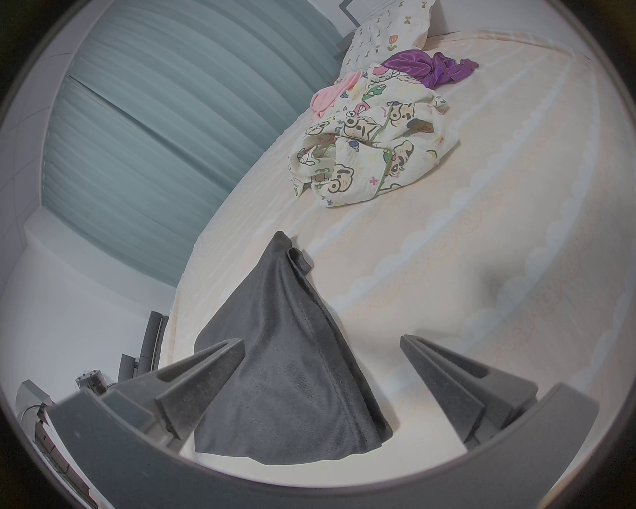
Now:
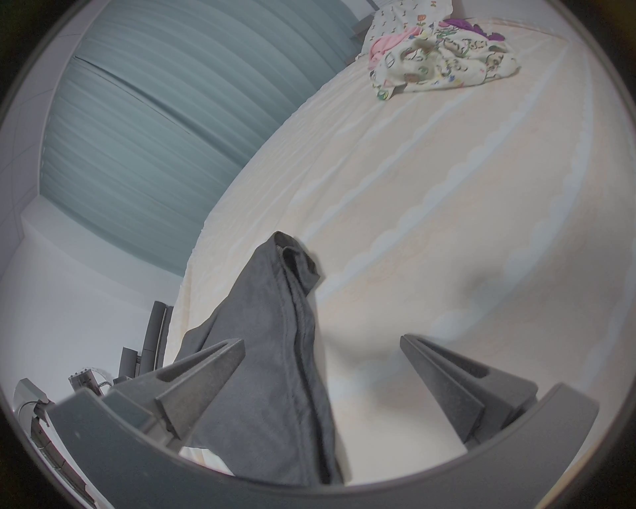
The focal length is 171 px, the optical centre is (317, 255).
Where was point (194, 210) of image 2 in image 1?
[187, 230]
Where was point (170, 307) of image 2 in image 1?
[166, 317]
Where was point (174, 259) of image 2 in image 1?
[170, 273]
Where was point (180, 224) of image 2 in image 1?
[175, 241]
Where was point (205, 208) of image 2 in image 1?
[197, 228]
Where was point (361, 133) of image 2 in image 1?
[265, 246]
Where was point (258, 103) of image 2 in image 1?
[242, 130]
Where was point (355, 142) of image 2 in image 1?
[258, 256]
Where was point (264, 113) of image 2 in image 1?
[248, 140]
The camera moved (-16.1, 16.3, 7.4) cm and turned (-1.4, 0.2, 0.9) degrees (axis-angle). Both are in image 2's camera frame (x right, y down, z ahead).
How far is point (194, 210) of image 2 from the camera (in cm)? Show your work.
Same point in image 1: (187, 230)
Lens distortion: too large to triangulate
Depth by eye ~ 147.4 cm
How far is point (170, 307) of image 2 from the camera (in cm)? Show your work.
Same point in image 1: (166, 317)
Lens distortion: too large to triangulate
Depth by eye ~ 161.8 cm
